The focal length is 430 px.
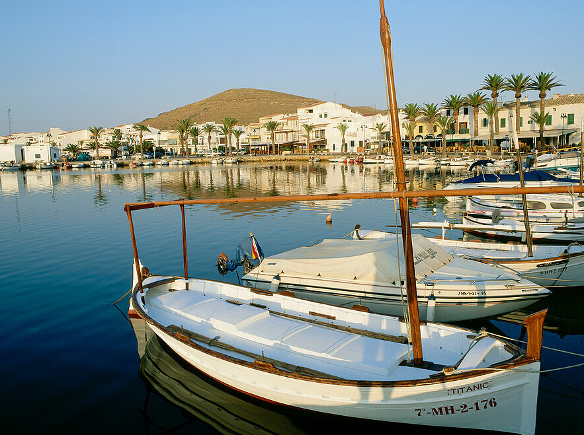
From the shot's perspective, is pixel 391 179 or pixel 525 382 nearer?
pixel 525 382

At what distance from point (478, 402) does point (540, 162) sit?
4809cm

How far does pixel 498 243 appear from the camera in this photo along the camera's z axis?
17.7 meters

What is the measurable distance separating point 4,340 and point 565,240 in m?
23.8

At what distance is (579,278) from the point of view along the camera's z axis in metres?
14.8

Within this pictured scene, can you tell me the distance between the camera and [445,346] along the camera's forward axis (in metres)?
9.03

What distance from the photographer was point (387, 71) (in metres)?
7.34

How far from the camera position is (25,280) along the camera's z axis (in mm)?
20221

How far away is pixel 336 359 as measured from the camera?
8765mm

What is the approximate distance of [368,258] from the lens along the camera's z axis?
529 inches

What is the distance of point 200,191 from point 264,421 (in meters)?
47.7

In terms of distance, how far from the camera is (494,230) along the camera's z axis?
23405mm

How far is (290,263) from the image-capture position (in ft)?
48.8

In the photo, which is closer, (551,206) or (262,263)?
(262,263)

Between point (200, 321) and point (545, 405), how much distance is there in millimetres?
8228

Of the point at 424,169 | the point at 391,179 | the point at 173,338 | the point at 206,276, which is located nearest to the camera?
the point at 173,338

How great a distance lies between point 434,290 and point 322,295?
354cm

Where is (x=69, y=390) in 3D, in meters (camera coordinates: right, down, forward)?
(-5.43, 4.24, 10.91)

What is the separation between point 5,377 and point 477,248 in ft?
54.9

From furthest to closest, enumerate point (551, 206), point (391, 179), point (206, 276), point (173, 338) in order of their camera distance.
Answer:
1. point (391, 179)
2. point (551, 206)
3. point (206, 276)
4. point (173, 338)

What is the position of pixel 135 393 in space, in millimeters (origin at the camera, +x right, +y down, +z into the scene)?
(-3782, 4286, 10764)

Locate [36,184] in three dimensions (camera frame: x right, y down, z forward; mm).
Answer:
(-41782, -5489, 72035)

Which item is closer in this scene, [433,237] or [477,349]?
[477,349]
